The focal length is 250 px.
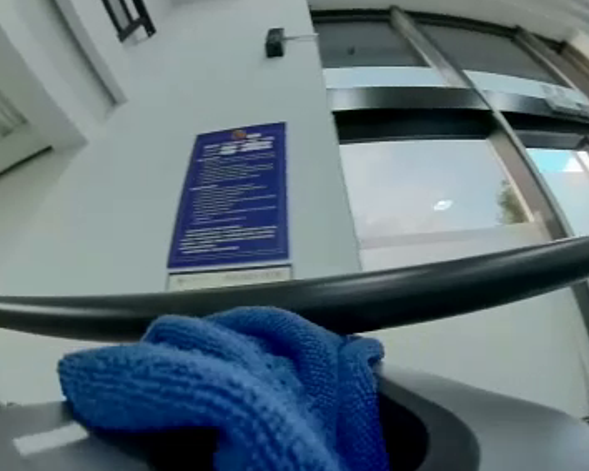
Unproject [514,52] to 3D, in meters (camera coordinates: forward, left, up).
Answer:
(1.632, -2.178, 1.902)

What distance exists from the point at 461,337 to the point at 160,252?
0.906 m

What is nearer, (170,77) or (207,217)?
(207,217)

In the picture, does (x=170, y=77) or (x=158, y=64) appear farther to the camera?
(x=158, y=64)

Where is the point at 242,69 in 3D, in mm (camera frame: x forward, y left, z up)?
(949, 235, 697)

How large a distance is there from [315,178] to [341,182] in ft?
0.222

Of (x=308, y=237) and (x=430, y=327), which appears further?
(x=430, y=327)

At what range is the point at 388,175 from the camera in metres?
1.047

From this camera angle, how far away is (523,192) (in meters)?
0.878

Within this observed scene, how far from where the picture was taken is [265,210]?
1.954 ft

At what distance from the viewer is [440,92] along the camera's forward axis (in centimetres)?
109.7

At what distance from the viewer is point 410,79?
4.842 feet

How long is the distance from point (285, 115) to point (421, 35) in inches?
70.05

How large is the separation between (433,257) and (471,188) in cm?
44.0

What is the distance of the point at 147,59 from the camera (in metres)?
1.258

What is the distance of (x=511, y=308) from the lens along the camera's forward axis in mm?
663

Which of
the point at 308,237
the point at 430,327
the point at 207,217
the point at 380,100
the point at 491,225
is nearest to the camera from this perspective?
the point at 308,237

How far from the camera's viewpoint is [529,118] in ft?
3.234

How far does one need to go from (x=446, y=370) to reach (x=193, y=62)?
1657 mm

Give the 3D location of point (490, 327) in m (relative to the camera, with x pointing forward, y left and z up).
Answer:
(0.657, -0.639, -0.308)

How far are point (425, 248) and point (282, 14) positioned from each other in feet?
5.159

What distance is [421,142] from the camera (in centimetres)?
112.4

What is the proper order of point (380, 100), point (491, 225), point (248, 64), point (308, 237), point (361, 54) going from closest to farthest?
point (308, 237), point (491, 225), point (248, 64), point (380, 100), point (361, 54)
